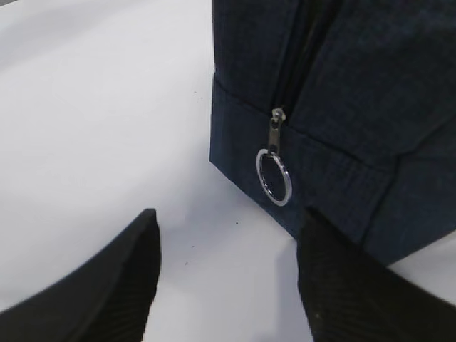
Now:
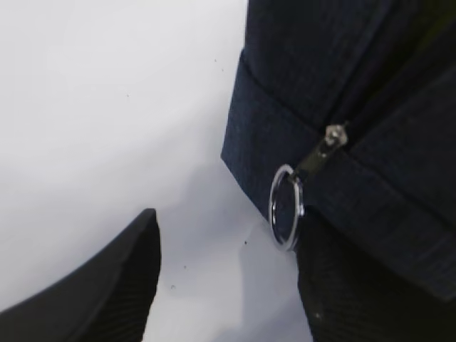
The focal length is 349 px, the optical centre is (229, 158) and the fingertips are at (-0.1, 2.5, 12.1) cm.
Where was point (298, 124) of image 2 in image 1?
[255, 112]
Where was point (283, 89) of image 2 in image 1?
[241, 91]
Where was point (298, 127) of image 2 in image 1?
[256, 114]
